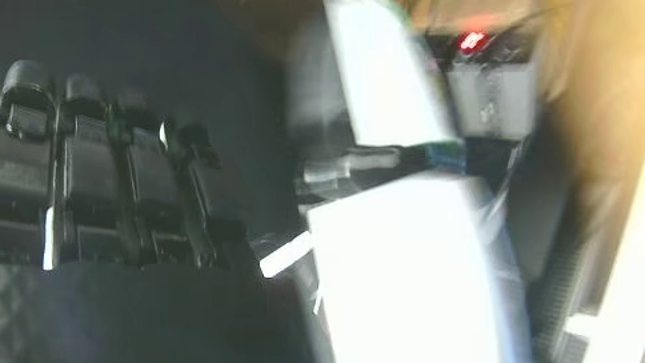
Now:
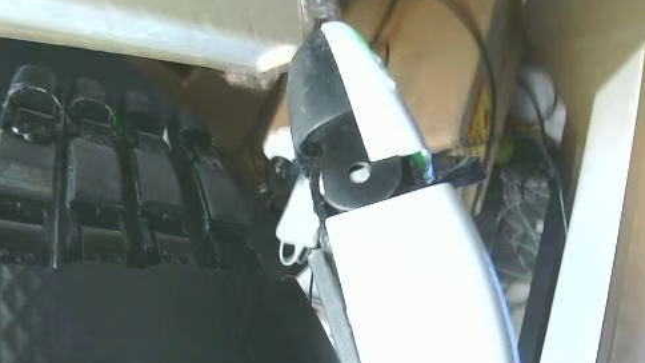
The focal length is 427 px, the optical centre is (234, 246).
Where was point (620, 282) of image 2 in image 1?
out of view
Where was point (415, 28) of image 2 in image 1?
out of view
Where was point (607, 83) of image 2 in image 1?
out of view
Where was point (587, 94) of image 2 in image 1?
out of view
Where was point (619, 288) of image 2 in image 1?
out of view
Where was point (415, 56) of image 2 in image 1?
out of view
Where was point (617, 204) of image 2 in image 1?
out of view
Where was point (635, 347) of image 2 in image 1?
out of view
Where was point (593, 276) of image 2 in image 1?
out of view
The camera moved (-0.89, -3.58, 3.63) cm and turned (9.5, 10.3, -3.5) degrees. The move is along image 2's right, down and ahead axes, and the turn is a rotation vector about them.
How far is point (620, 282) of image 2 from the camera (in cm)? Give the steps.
Match in image 1: out of view, so can't triangulate
Depth by eye ≈ 43.4 cm
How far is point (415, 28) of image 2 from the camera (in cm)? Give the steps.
Match in image 1: out of view, so can't triangulate
Depth by eye ≈ 56.3 cm
